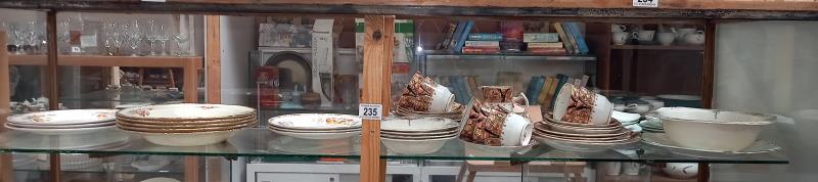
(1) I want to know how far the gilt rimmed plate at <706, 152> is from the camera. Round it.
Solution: Approx. 1.7 m
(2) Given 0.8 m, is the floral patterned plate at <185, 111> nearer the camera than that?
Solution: No
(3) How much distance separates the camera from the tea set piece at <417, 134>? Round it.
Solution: Approx. 1.7 m
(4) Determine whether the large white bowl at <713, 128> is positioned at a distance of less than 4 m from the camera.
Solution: Yes
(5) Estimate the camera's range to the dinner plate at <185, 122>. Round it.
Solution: Approx. 1.7 m
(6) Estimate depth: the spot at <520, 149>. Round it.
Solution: Approx. 1.7 m
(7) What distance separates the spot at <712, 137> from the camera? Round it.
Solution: Approx. 1.7 m
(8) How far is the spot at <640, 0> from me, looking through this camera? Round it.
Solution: Approx. 1.5 m
